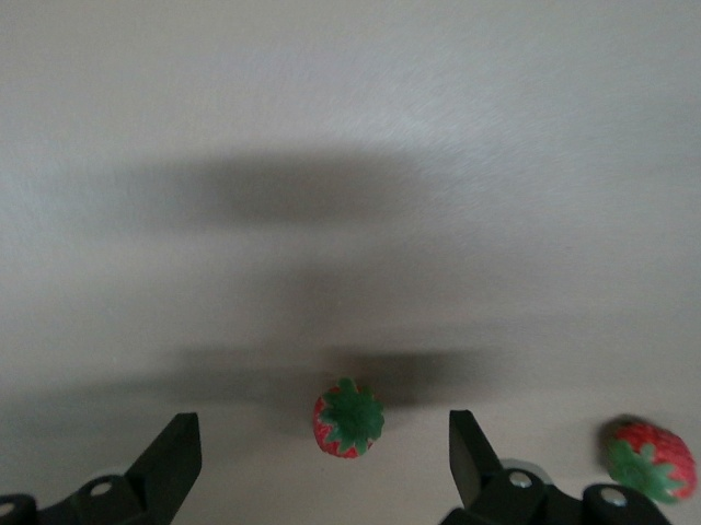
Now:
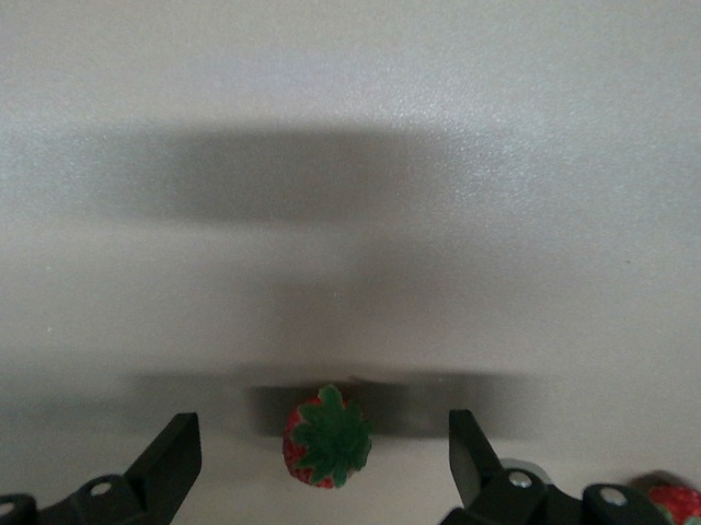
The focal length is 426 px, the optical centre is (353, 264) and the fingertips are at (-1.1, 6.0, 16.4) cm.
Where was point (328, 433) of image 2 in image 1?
[347, 412]
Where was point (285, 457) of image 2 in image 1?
[315, 434]
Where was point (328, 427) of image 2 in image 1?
[347, 408]
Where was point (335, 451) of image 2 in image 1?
[355, 425]
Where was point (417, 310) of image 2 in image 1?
[407, 303]
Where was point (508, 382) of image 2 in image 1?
[488, 356]
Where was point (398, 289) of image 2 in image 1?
[389, 284]
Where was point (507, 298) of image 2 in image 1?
[477, 288]
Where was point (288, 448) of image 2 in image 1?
[317, 428]
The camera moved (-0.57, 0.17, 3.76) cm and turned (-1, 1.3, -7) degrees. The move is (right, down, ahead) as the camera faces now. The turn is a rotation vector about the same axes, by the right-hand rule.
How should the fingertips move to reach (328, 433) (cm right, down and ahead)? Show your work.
In image 1: (347, 412)
Lens distortion: small
Corrected for the turn = (347, 412) rotated by (1, -1.3, 7) degrees = (320, 401)
Disparity in y = 401 - 433 = -32 px
Pixels from centre = 401 - 264 = 137 px
Depth = (focal length * move down - pixels from centre * move ahead) / disparity = (426 * 0.17 - 137 * 3.76) / (-32) = (72.42 - 515.12) / (-32) = -442.7 / (-32) = 13.8 cm
Right of the camera = (x - centre x) * depth / focal length = (328 - 353) * 13.8 / 426 = -0.8 cm
Down from the camera = (y - centre y) * depth / focal length = (433 - 264) * 13.8 / 426 = 5.5 cm
From the fingertips = (right, down, depth) - fingertips = (-0.8, 5.5, 13.8) - (-1.1, 6.0, 16.4) = (0.3, -0.5, -2.6) cm
Is that point where the fingertips would close? maybe
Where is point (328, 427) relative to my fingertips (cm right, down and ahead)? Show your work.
In image 1: (347, 408)
Lens distortion: small
Corrected for the turn = (347, 408) rotated by (1, -1.3, 7) degrees = (320, 398)
Disparity in y = 398 - 427 = -29 px
Pixels from centre = 398 - 264 = 134 px
Depth = (focal length * move down - pixels from centre * move ahead) / disparity = (426 * 0.17 - 134 * 3.76) / (-29) = (72.42 - 503.84) / (-29) = -431.42 / (-29) = 14.9 cm
Right of the camera = (x - centre x) * depth / focal length = (328 - 353) * 14.9 / 426 = -0.9 cm
Down from the camera = (y - centre y) * depth / focal length = (427 - 264) * 14.9 / 426 = 5.7 cm
From the fingertips = (right, down, depth) - fingertips = (-0.9, 5.7, 14.9) - (-1.1, 6.0, 16.4) = (0.2, -0.3, -1.5) cm
Is that point where the fingertips would close? yes
